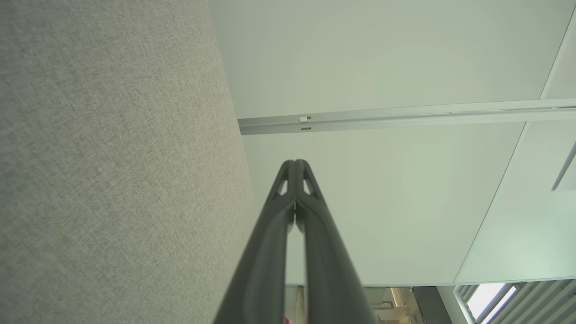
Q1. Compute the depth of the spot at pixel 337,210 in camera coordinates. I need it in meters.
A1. 0.856 meters

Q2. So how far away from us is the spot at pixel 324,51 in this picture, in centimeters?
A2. 59.7 centimeters

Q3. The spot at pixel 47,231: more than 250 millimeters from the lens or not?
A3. No

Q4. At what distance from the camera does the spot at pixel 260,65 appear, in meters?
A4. 0.640 meters

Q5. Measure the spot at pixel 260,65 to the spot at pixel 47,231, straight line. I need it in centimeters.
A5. 61.6 centimeters

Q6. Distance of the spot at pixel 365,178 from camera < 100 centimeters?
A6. Yes

